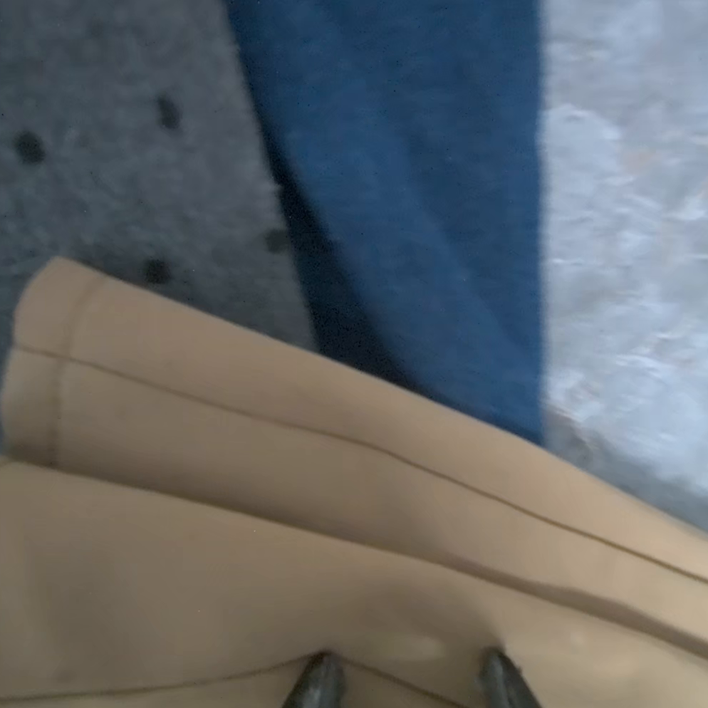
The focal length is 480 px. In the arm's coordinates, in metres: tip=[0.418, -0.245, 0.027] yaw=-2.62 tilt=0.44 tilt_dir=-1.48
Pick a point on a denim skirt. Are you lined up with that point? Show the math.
Denim skirt: at (408, 192)
Going straight down, the gripper lands at: (401, 650)
Gap right in the image: about 0.002 m
Gap up in the image: about 0.090 m
Image right, in the arm's axes = (cos(yaw), sin(yaw)) = (cos(-2.62), sin(-2.62)) = (-0.867, -0.498)
Image up, in the arm's axes = (-sin(yaw), cos(yaw)) = (0.498, -0.867)
Move = gap right * image right + gap up * image up = 0.002 * (-0.867, -0.498) + 0.090 * (0.498, -0.867) = (0.043, -0.079) m
Goal = tip + move = (0.418, -0.245) + (0.043, -0.079) = (0.461, -0.324) m
Distance to move = sqrt(0.043^2 + (-0.079)^2) = 0.090 m
Lined up (within 0.02 m)? 0.090 >= 0.02, so no
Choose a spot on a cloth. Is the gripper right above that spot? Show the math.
Cloth: at (246, 563)
Going straight down, the gripper lands at: (401, 650)
Gap right in the image: about -0.032 m
Gap up in the image: about 0.019 m
Image right, in the arm's axes = (cos(yaw), sin(yaw)) = (cos(-2.62), sin(-2.62)) = (-0.867, -0.498)
Image up, in the arm's axes = (-sin(yaw), cos(yaw)) = (0.498, -0.867)
Move = gap right * image right + gap up * image up = -0.032 * (-0.867, -0.498) + 0.019 * (0.498, -0.867) = (0.037, -0.001) m
Goal = tip + move = (0.418, -0.245) + (0.037, -0.001) = (0.455, -0.246) m
Distance to move = sqrt(0.037^2 + (-0.001)^2) = 0.037 m
Lined up (within 0.02 m)? 0.037 >= 0.02, so no
